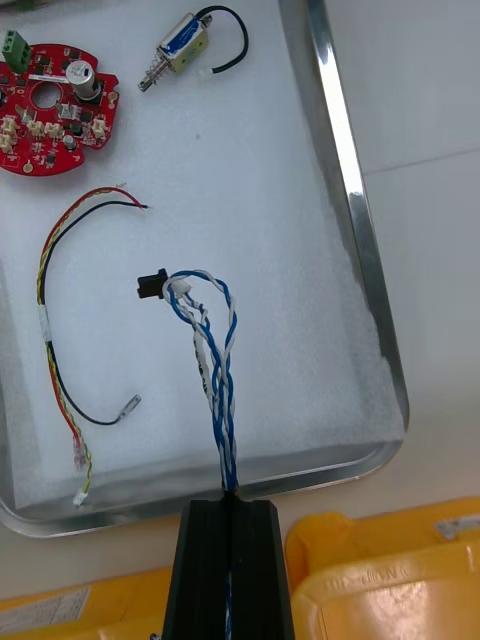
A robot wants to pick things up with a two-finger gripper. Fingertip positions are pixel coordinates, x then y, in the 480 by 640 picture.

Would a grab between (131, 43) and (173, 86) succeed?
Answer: No

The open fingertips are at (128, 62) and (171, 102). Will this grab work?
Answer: No

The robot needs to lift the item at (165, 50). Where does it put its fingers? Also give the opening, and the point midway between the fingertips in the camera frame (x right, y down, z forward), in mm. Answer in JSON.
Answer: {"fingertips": [[154, 34], [196, 77]], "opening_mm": 39, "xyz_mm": [-36, -168, 248]}

